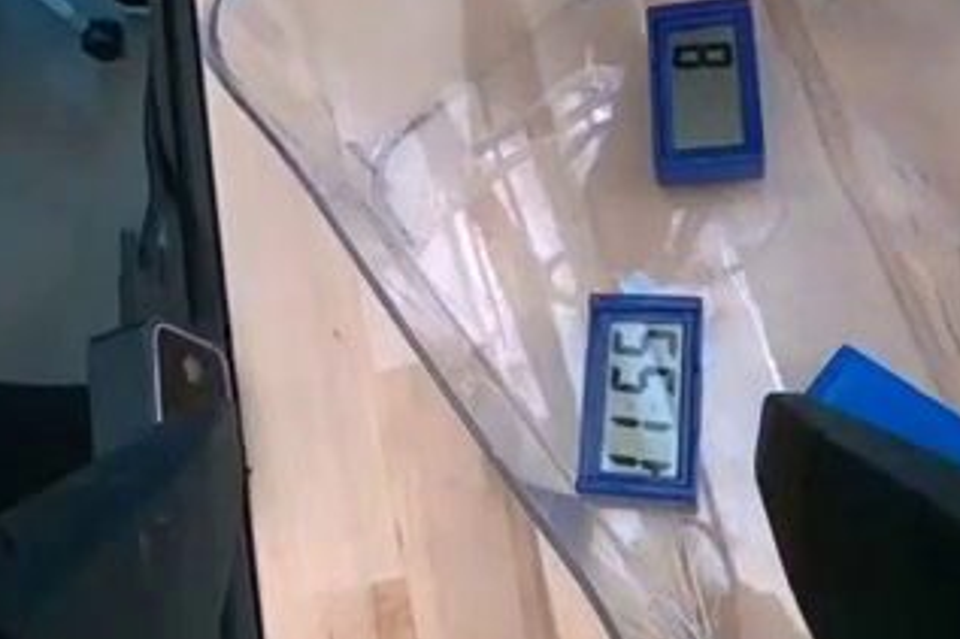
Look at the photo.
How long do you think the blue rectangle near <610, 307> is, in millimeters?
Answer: 61 millimeters
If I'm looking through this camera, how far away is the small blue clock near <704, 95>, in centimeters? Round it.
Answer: 32 centimeters
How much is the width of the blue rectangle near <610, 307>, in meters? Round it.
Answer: 0.03 meters
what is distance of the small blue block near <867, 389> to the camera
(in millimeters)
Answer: 273 millimeters
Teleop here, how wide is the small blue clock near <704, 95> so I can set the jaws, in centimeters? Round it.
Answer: 3 centimeters
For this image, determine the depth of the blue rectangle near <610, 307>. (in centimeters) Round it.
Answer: 30 centimeters
